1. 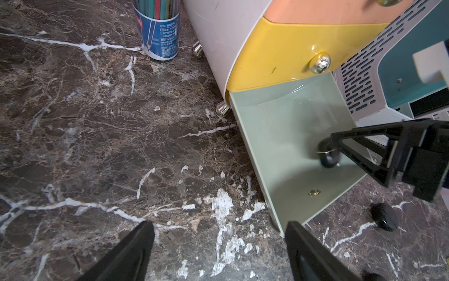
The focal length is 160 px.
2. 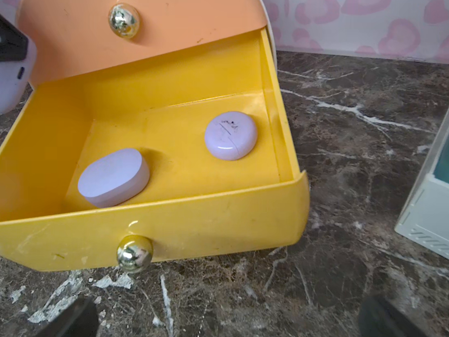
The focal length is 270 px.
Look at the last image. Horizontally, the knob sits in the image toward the left.
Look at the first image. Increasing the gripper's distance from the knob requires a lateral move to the left.
